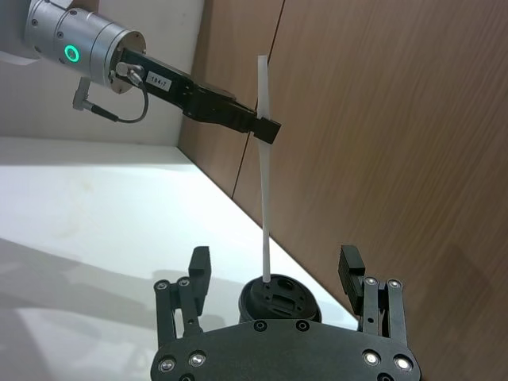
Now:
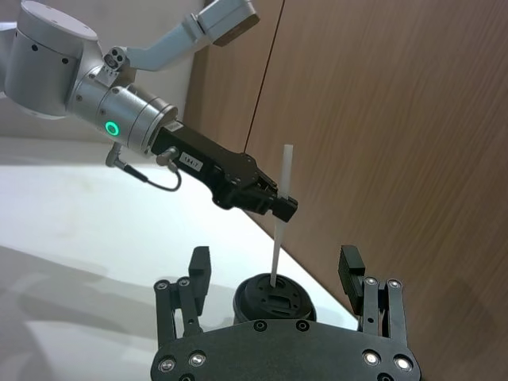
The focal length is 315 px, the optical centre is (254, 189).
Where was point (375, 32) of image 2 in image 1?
[375, 33]
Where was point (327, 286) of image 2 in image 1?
[327, 286]
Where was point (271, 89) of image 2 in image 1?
[271, 89]
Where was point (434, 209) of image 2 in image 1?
[434, 209]
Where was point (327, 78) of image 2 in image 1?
[328, 79]
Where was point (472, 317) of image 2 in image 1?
[472, 318]
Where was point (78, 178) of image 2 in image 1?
[80, 177]
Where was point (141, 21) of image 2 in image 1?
[142, 21]
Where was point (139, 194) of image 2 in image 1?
[140, 194]
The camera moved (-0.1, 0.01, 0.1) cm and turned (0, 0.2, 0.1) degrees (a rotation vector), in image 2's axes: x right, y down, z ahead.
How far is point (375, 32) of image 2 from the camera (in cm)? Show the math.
Same point in image 1: (375, 33)
Lens distortion: small
Without the rotation = (375, 33) rotated by (0, -0.2, -0.1) degrees = (373, 33)
Shift in x = 373 − 375 = -2 px, too small to triangulate
Depth ≈ 46.9 cm
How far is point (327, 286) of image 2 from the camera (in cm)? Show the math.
Same point in image 1: (327, 286)
Lens distortion: small
Without the rotation = (327, 286) rotated by (0, -0.2, -0.1) degrees = (326, 286)
Shift in x = 326 − 327 = -1 px, too small to triangulate
Depth ≈ 54.8 cm
